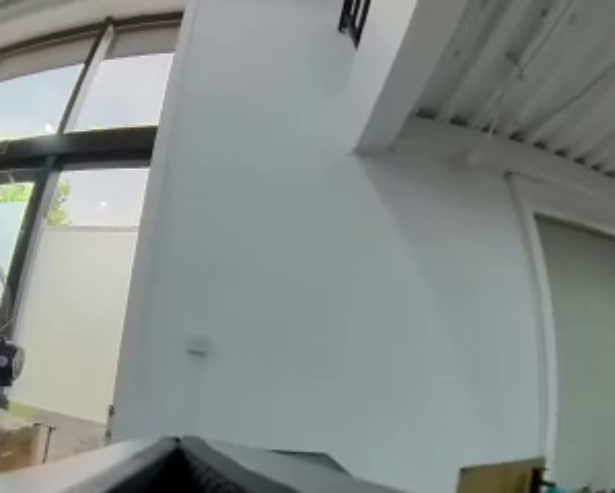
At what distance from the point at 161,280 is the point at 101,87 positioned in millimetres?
2082

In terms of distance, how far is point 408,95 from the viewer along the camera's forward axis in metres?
1.568

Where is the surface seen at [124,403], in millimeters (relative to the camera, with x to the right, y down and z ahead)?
(-786, 731, 1127)

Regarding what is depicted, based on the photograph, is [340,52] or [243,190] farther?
[340,52]

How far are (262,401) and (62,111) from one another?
2768mm

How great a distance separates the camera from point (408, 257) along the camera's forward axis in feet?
5.709

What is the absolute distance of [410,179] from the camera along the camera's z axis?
194.3 centimetres

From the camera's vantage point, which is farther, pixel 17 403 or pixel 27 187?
pixel 27 187

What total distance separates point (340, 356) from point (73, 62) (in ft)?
11.421

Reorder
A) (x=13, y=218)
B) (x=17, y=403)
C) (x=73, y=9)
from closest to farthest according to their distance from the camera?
(x=17, y=403)
(x=13, y=218)
(x=73, y=9)

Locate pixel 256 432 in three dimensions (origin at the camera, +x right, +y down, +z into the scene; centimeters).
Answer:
(-17.7, 82.4, 124.7)

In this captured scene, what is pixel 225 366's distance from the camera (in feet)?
4.333

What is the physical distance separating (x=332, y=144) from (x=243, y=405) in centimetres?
151.8

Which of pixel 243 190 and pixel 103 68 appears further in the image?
pixel 103 68

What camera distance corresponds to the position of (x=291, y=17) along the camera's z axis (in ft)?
8.001

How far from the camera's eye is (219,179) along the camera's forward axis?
1.676 meters

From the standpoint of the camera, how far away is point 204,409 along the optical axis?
4.033ft

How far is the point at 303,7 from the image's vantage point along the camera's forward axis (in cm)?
254.0

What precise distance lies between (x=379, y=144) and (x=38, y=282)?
2343 mm

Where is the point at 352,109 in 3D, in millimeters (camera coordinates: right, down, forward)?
(302, -812, 1921)

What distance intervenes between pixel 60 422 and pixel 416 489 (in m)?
1.968

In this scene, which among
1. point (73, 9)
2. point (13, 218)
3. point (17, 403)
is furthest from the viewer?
point (73, 9)

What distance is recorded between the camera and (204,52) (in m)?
2.096
